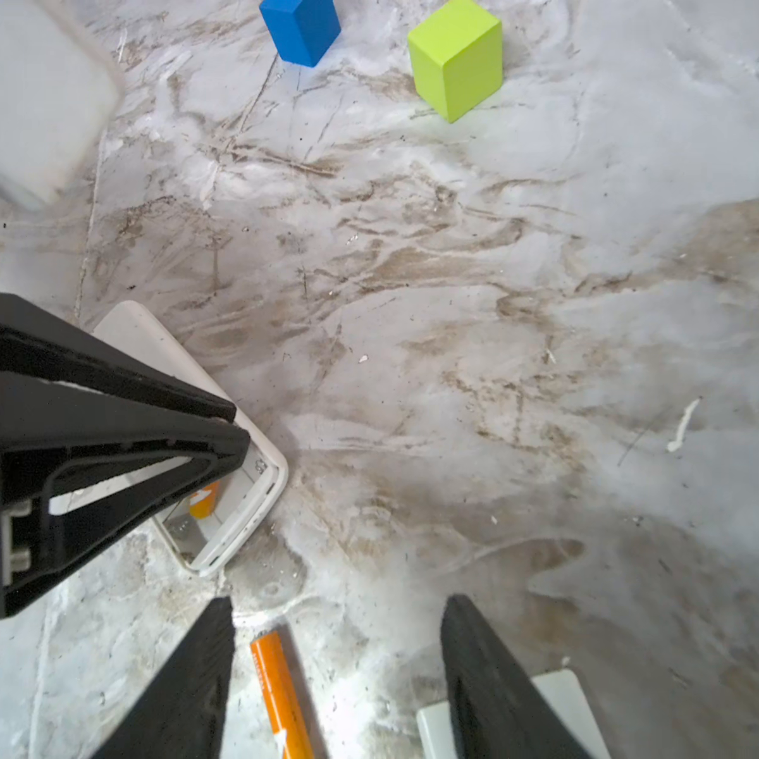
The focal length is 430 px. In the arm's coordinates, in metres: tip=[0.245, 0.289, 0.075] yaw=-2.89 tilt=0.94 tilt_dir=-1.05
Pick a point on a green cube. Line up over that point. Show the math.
Green cube: pixel (456, 59)
Spot straight below the gripper: (394, 606)
Gap right in the image ≈ 0.048 m
Gap up in the image ≈ 0.197 m
Image right, in the arm's axes = (cos(yaw), sin(yaw)) = (cos(-2.89), sin(-2.89)) = (-0.969, -0.249)
Image up, in the arm's axes = (-sin(yaw), cos(yaw)) = (0.249, -0.969)
Move = gap right * image right + gap up * image up = 0.048 * (-0.969, -0.249) + 0.197 * (0.249, -0.969) = (0.003, -0.203) m
New position = tip + move = (0.245, 0.289) + (0.003, -0.203) = (0.248, 0.086) m
Distance to move = sqrt(0.003^2 + (-0.203)^2) = 0.203 m
Lined up to begin with (within 0.02 m)? 0.203 >= 0.02, so no
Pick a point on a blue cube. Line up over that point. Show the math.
Blue cube: pixel (300, 28)
Spot straight below the gripper: (394, 606)
Gap right in the image ≈ -0.029 m
Gap up in the image ≈ 0.271 m
Image right, in the arm's axes = (cos(yaw), sin(yaw)) = (cos(-2.89), sin(-2.89)) = (-0.969, -0.249)
Image up, in the arm's axes = (-sin(yaw), cos(yaw)) = (0.249, -0.969)
Move = gap right * image right + gap up * image up = -0.029 * (-0.969, -0.249) + 0.271 * (0.249, -0.969) = (0.096, -0.255) m
New position = tip + move = (0.245, 0.289) + (0.096, -0.255) = (0.341, 0.034) m
Distance to move = sqrt(0.096^2 + (-0.255)^2) = 0.272 m
Lined up to begin with (within 0.02 m)? 0.272 >= 0.02, so no
